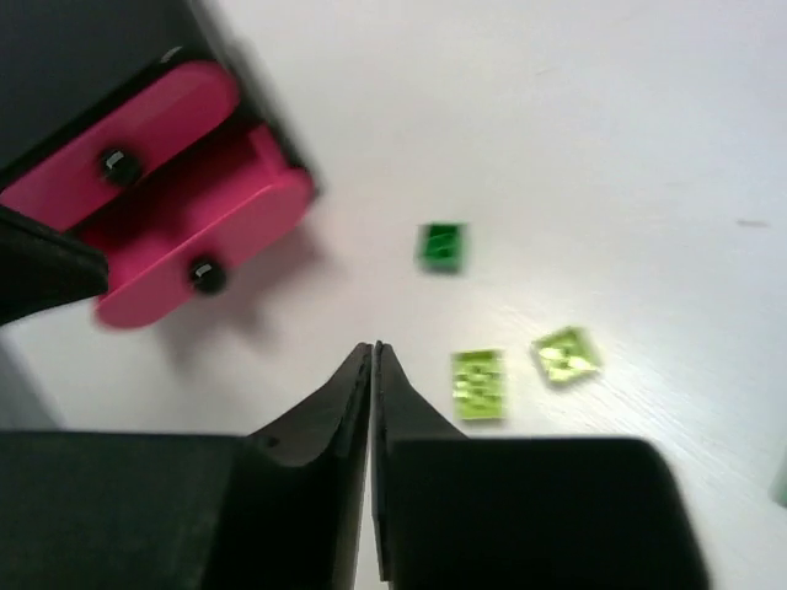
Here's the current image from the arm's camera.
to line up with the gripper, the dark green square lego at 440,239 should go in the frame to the left.
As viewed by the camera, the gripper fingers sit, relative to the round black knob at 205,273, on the right.
